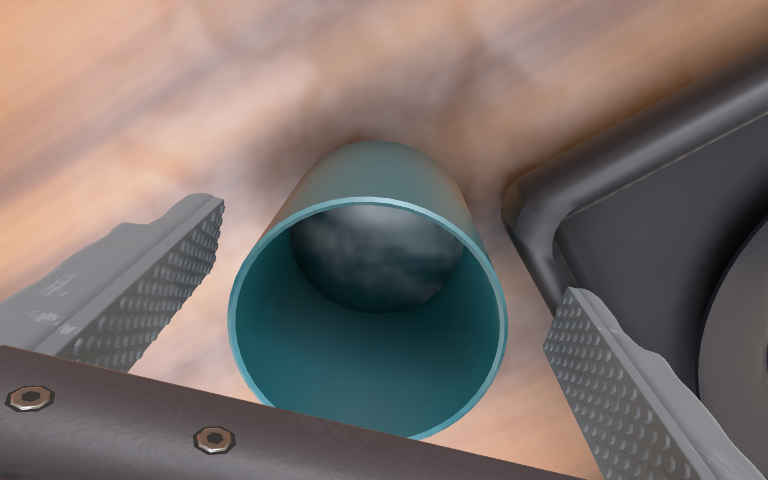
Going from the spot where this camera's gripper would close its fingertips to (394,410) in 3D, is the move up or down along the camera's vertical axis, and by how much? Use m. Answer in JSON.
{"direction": "down", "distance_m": 0.038}

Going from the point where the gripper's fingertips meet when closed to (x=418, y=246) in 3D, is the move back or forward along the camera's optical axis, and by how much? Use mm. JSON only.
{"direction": "forward", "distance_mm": 32}

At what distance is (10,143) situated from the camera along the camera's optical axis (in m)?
0.21

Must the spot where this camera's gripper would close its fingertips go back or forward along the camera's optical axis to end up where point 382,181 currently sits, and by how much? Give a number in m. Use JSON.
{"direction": "back", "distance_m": 0.038}

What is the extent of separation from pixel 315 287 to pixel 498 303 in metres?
0.10

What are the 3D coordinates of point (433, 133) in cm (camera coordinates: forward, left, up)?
(20.7, -1.8, 3.8)

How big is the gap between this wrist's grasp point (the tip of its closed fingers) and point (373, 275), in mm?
37

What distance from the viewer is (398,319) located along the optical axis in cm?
22.0

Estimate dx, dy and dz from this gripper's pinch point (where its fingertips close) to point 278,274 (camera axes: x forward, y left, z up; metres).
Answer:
(0.009, 0.037, 0.000)

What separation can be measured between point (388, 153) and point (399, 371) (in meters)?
0.07

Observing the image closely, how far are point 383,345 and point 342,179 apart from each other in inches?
2.94

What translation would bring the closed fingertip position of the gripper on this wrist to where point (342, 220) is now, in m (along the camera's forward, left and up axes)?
(0.030, 0.017, 0.019)

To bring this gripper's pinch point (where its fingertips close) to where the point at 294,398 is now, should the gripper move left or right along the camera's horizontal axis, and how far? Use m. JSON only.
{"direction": "left", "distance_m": 0.027}

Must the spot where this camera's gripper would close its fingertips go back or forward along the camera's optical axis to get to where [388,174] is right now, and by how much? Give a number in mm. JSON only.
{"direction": "back", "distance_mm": 29}

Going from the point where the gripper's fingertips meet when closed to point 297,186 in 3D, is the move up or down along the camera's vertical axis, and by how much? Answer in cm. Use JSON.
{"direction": "up", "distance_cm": 2.9}

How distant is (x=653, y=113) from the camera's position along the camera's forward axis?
188mm

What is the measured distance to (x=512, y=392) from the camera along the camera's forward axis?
24.1cm

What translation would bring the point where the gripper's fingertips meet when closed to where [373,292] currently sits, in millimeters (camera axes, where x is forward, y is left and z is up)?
(39, 6, -9)

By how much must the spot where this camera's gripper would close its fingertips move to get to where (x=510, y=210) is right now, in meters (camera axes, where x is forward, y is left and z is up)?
(0.009, -0.041, 0.022)

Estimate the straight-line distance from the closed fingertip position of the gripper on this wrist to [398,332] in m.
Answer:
0.03
